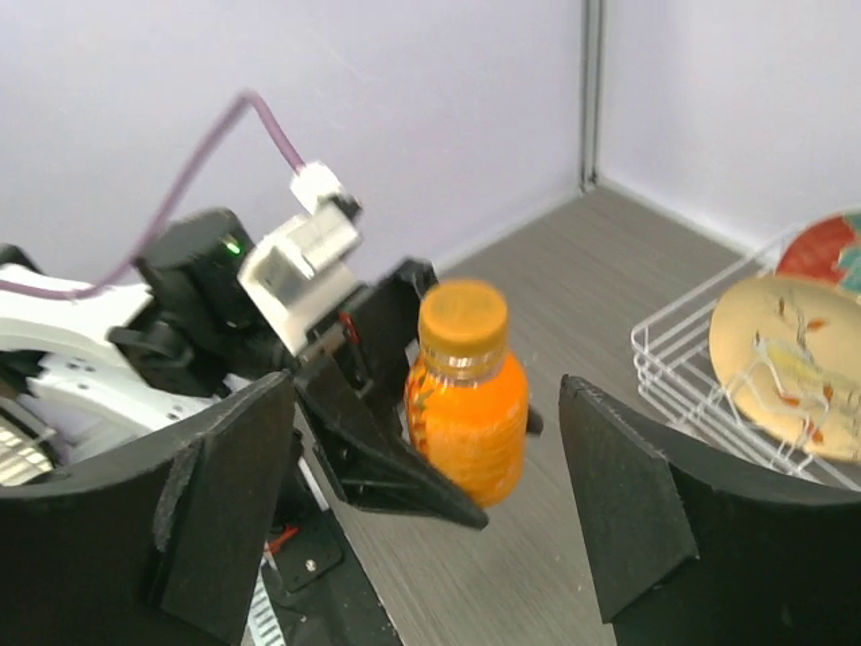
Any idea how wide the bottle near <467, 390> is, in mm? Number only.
60
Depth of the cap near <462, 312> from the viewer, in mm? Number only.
230
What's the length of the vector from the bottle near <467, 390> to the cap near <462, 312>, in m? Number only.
0.037
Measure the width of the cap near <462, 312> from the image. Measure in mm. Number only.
38
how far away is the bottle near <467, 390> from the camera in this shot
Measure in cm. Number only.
24.0
